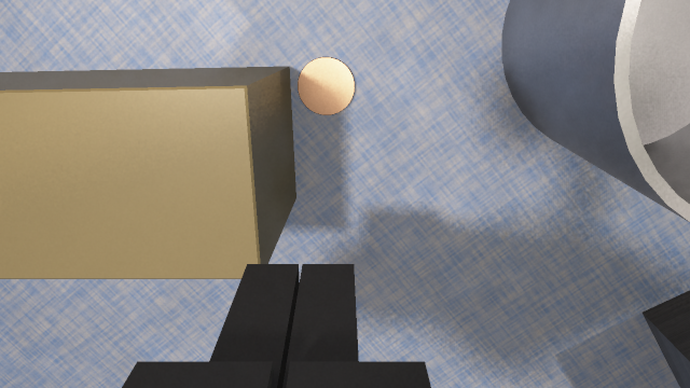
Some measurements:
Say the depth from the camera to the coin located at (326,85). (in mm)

It's roughly 209 millimeters from the lens.

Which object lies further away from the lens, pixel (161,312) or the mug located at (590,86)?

Looks like pixel (161,312).

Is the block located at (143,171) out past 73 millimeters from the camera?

yes

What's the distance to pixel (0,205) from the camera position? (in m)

Depth: 0.148 meters.

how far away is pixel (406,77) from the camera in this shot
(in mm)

About 209 millimeters.

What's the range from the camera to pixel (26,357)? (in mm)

Roughly 256 millimeters from the viewpoint.

